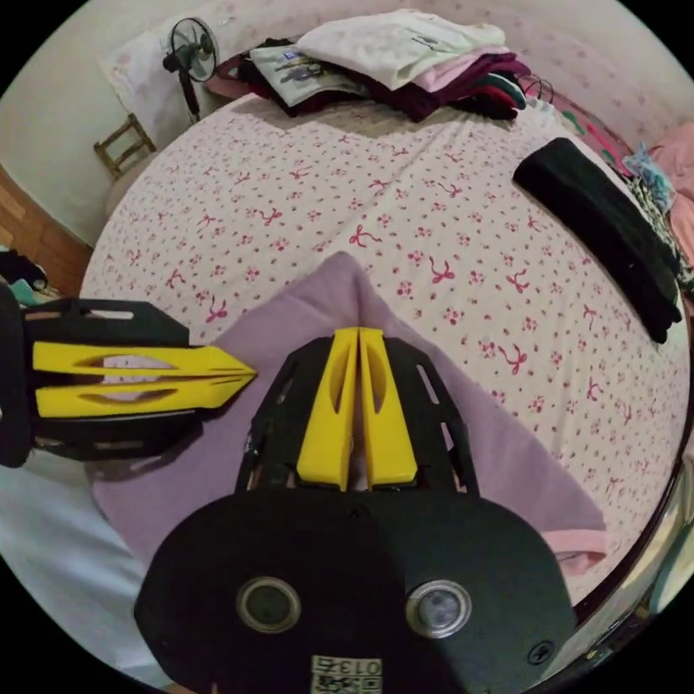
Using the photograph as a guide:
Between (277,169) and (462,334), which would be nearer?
(462,334)

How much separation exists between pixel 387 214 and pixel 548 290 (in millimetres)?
207

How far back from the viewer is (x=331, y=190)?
0.256m

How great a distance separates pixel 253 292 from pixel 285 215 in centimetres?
10.5

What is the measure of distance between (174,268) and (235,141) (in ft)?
0.961

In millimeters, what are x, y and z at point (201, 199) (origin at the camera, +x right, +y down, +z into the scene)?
(-223, -218, 277)

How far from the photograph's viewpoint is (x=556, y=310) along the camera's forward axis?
0.656 feet

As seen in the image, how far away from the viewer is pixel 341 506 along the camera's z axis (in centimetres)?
4.9

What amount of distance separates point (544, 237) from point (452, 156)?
7.16 inches

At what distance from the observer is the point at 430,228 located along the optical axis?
0.233 metres

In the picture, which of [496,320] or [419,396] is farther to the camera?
[496,320]

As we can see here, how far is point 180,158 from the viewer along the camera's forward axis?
326 millimetres

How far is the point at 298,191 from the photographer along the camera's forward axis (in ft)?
0.854

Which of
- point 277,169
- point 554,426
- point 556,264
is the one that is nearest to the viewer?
point 554,426

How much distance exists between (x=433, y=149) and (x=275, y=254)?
29.0 centimetres

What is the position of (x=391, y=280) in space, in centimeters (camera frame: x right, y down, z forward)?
(4.2, -6.5, 22.1)

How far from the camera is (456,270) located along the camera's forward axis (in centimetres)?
21.9

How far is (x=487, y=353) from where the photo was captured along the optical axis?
0.197 metres

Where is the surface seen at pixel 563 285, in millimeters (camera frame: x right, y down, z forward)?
(259, -69, 206)

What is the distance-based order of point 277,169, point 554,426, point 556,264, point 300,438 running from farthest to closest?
point 277,169, point 556,264, point 554,426, point 300,438

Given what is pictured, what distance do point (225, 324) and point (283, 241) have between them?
0.356 ft

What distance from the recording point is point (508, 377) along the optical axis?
19.0 cm

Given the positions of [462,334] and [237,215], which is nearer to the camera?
[462,334]
